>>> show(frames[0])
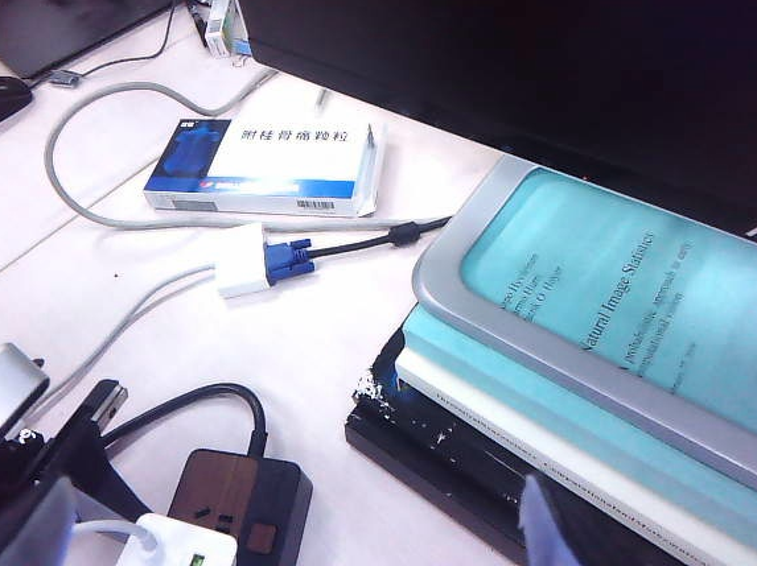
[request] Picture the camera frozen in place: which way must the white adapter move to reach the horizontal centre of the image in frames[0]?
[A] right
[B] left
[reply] A
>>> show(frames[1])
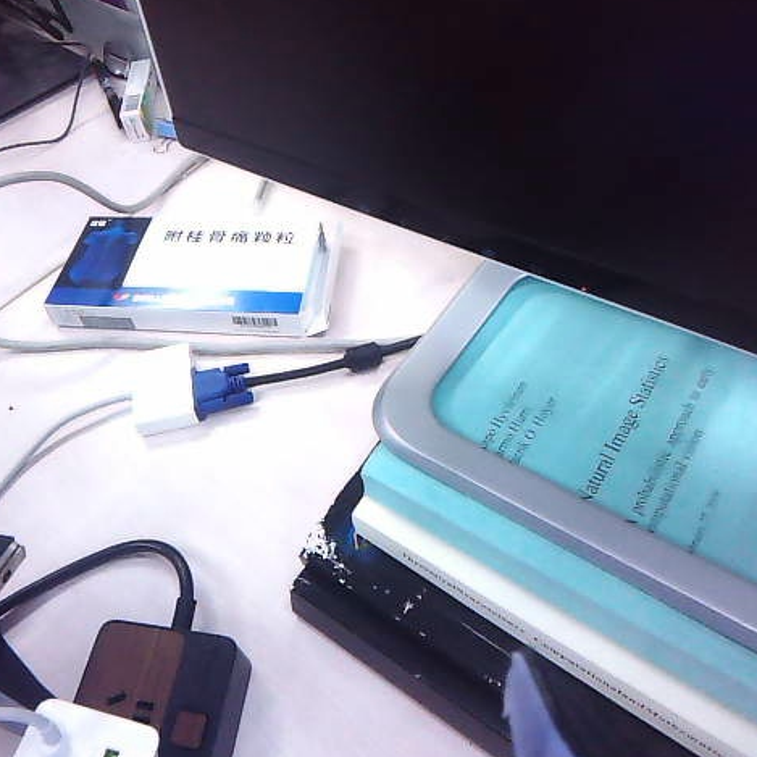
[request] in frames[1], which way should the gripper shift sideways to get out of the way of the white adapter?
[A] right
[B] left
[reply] A
